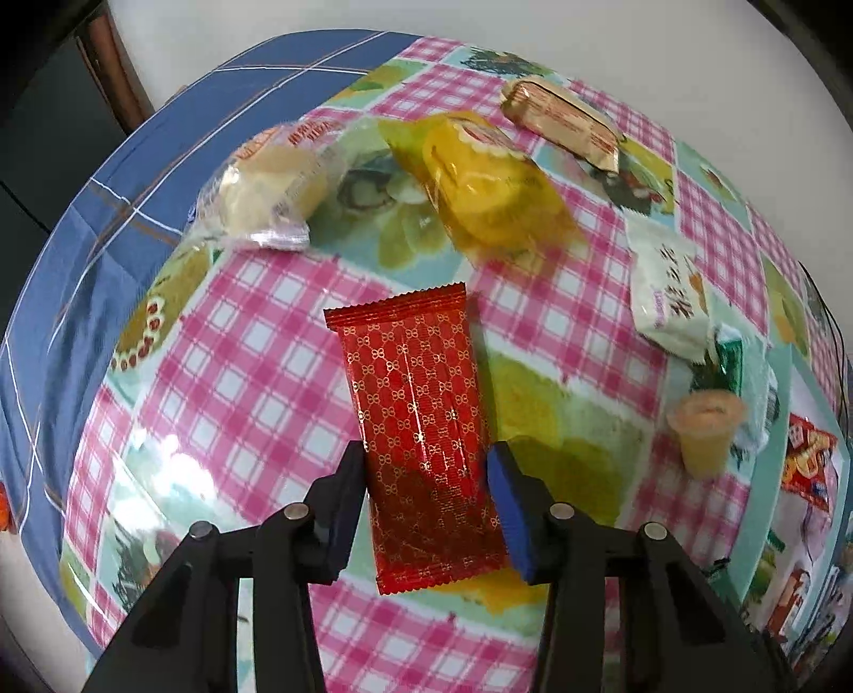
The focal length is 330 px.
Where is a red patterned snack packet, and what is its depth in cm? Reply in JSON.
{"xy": [407, 347], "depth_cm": 12.5}
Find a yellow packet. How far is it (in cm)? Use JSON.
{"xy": [496, 205], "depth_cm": 12.1}
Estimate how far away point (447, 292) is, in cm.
13.2
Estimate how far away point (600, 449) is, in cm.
13.2
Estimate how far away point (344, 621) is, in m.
0.106
